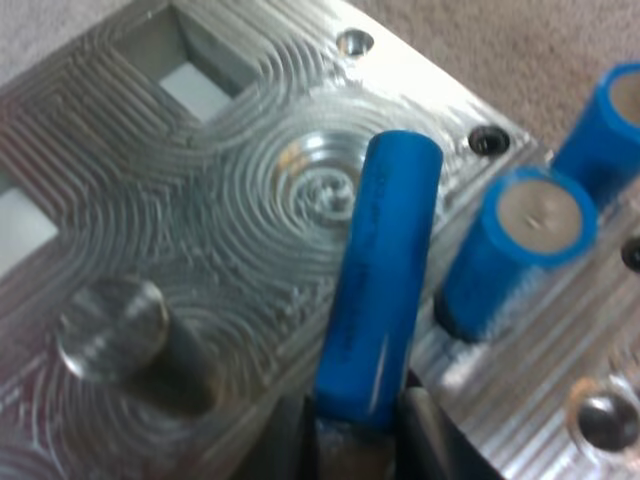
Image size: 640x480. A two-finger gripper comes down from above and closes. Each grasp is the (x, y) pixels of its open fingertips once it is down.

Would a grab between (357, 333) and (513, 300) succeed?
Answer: No

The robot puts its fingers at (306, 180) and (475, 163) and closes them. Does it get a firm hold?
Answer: Yes

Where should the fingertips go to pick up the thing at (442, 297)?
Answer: [[268, 259], [625, 301]]

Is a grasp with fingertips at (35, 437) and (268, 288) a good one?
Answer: Yes

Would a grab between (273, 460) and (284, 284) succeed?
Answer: No

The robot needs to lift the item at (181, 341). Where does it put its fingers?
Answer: [[89, 456], [237, 297]]

